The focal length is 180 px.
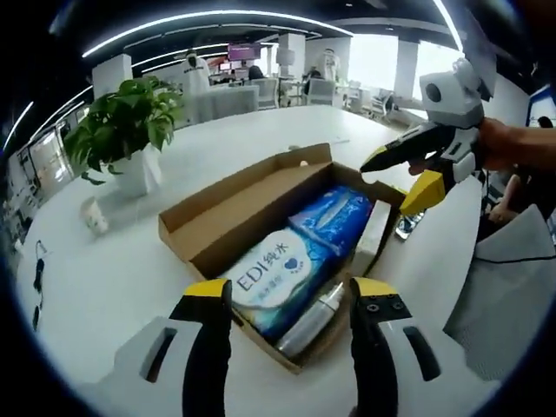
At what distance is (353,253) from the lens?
272mm

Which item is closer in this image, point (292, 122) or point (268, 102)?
point (292, 122)

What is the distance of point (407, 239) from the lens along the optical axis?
0.296 metres

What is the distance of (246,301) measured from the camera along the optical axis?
168 mm

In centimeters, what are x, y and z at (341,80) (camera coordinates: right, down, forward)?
(154.5, -335.3, 413.4)

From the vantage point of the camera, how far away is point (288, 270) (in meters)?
0.193

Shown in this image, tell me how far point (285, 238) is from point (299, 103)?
13.991ft

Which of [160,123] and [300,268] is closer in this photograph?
[300,268]

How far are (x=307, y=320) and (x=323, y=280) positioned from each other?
64 mm

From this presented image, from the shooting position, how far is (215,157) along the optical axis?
1.756 ft

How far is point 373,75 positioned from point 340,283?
557.9cm

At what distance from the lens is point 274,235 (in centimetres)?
22.9

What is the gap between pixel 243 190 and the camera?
374 millimetres

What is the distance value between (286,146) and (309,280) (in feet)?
1.582

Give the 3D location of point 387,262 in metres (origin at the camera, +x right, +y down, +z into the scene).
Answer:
(0.169, 0.102, 0.261)

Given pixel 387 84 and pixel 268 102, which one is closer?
pixel 268 102

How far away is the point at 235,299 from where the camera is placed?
6.66 inches

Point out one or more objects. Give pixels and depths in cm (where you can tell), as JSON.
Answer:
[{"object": "potted plant", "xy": [130, 130]}, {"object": "silver tube", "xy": [313, 321], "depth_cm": 17.4}, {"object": "wet-wipe pack", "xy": [274, 278], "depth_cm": 18.6}, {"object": "blue soft pack", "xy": [334, 217], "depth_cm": 26.1}, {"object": "white worktop", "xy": [113, 287]}, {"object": "shoe box", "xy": [261, 195]}]
